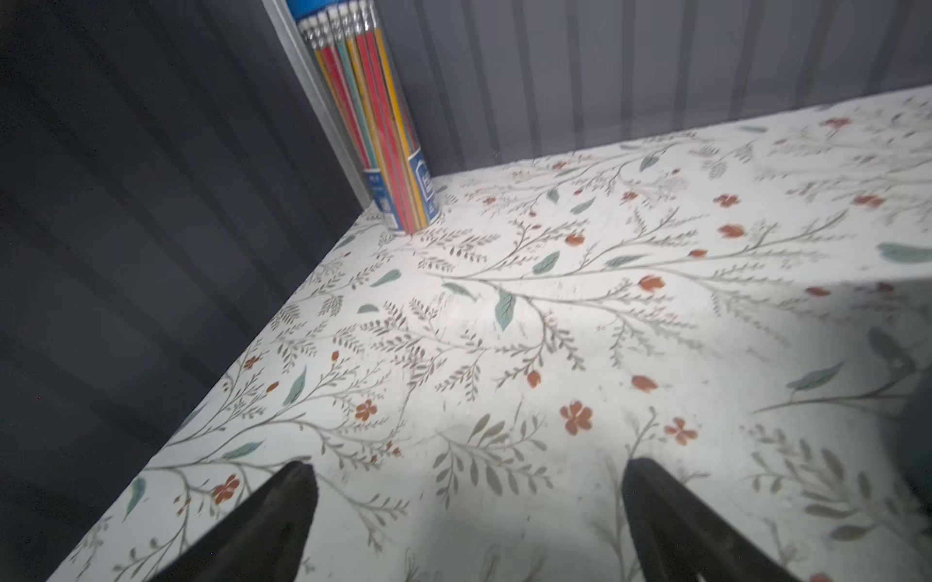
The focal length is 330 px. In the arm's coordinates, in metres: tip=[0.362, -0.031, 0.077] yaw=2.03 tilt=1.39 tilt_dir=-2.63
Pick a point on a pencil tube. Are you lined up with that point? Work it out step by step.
Pencil tube: pixel (380, 124)
Spot straight below the gripper: (511, 553)
Gap right in the image ≈ -0.069 m
Gap up in the image ≈ 0.283 m
Image right, in the arm's axes = (cos(yaw), sin(yaw)) = (cos(2.03), sin(2.03)) = (-0.443, 0.896)
Image up, in the arm's axes = (-sin(yaw), cos(yaw)) = (-0.896, -0.443)
Move = gap right × image right + gap up × image up = -0.069 × (-0.443, 0.896) + 0.283 × (-0.896, -0.443) = (-0.223, -0.187) m
Target = tip + move = (0.362, -0.031) + (-0.223, -0.187) = (0.139, -0.218) m
Distance to move = √((-0.223)² + (-0.187)²) = 0.291 m
Lined up (within 0.02 m)? 0.291 ≥ 0.02, so no
